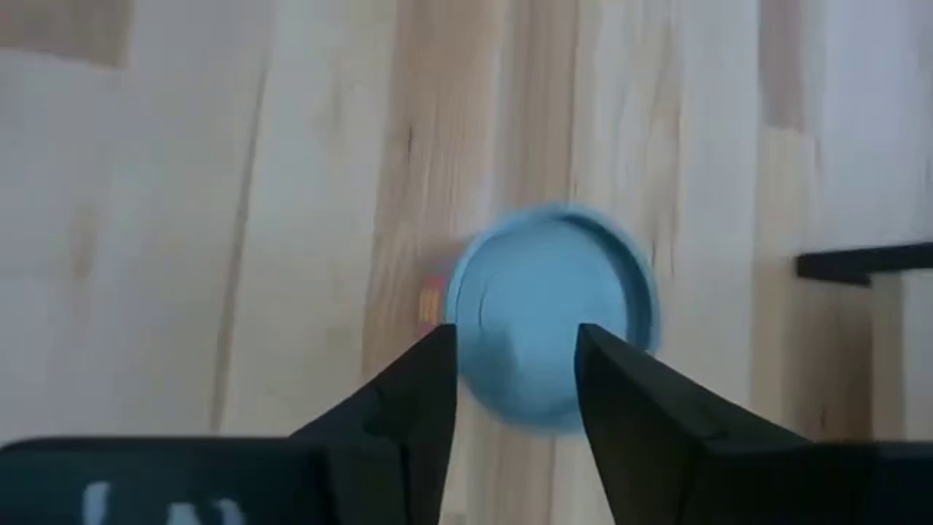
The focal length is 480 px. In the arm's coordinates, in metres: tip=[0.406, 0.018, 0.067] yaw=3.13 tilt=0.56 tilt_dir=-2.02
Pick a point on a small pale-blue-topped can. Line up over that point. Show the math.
Small pale-blue-topped can: at (550, 318)
Where the gripper would land: (493, 346)
Offset right in the image ≈ 0.017 m
Offset up in the image ≈ 0.007 m
Image right, in the arm's axes = (cos(yaw), sin(yaw)) = (cos(3.13), sin(3.13)) = (-1.000, 0.012)
Image up, in the arm's axes = (-sin(yaw), cos(yaw)) = (-0.012, -1.000)
Move = offset right × image right + offset up × image up = 0.017 × (-1.000, 0.012) + 0.007 × (-0.012, -1.000) = (-0.017, -0.007) m
Target = tip + move = (0.406, 0.018) + (-0.017, -0.007) = (0.389, 0.011) m
Distance to move = √((-0.017)² + (-0.007)²) = 0.018 m
Already lined up (within 0.02 m)? 0.018 < 0.02, so yes
